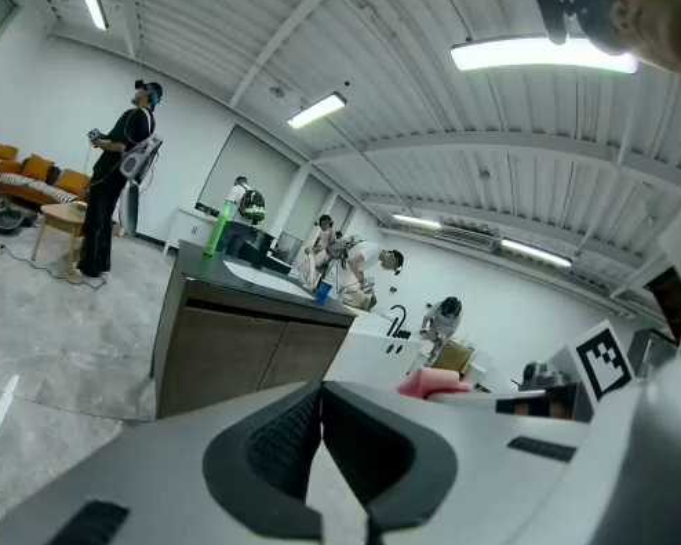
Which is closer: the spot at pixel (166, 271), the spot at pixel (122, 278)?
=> The spot at pixel (122, 278)
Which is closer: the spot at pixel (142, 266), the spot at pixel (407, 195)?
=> The spot at pixel (142, 266)
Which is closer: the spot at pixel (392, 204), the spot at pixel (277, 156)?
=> The spot at pixel (277, 156)
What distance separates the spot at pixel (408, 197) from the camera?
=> 14.5 feet
